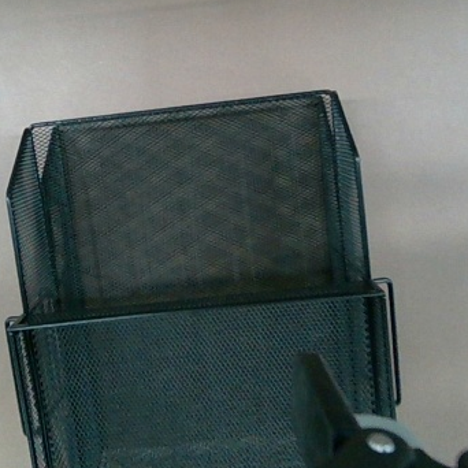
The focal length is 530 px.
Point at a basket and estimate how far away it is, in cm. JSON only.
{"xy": [190, 238], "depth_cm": 48.9}
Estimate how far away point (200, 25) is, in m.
0.475
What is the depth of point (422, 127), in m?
0.472
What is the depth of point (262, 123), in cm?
47.6
